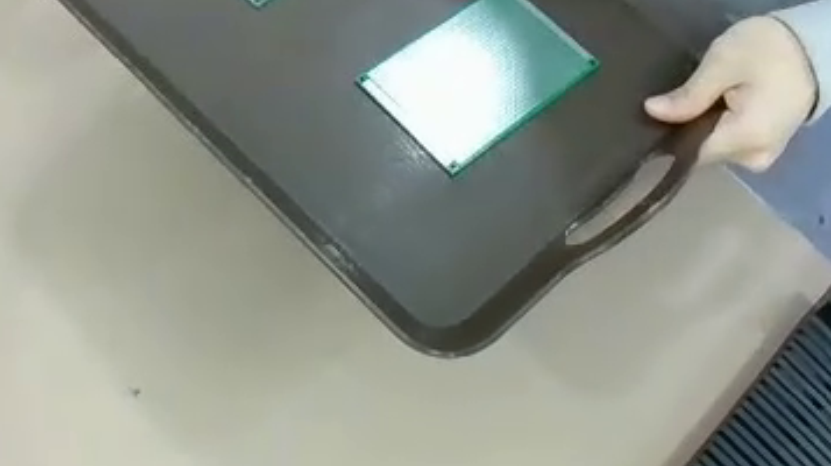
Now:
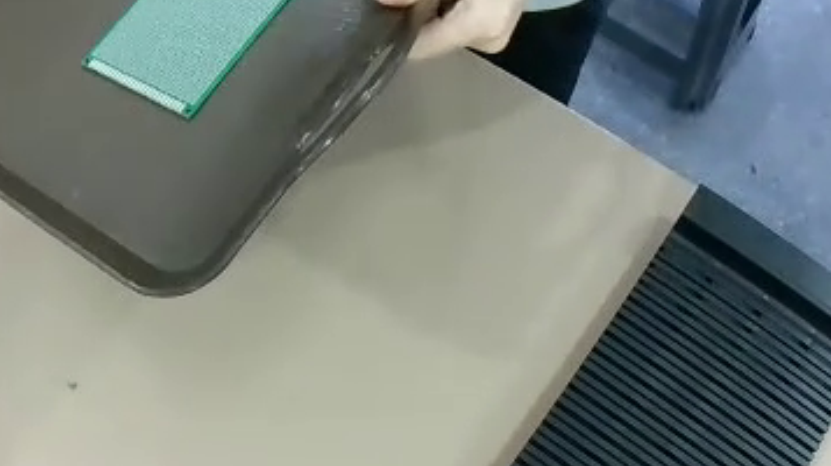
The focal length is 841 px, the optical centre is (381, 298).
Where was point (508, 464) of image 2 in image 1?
out of view
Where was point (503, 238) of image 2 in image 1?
[635, 295]
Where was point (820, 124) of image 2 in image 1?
out of view
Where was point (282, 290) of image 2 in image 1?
hidden
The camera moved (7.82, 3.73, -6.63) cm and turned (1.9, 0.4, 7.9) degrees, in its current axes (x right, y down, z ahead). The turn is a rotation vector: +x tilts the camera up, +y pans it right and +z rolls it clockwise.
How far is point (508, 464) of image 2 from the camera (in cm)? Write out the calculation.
Same point in image 1: out of view, so can't triangulate
Estimated depth ≈ 57.6 cm
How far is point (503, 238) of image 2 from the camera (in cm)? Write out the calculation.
Same point in image 1: (635, 295)
Lens distortion: too large to triangulate
Estimated depth ≈ 62.9 cm
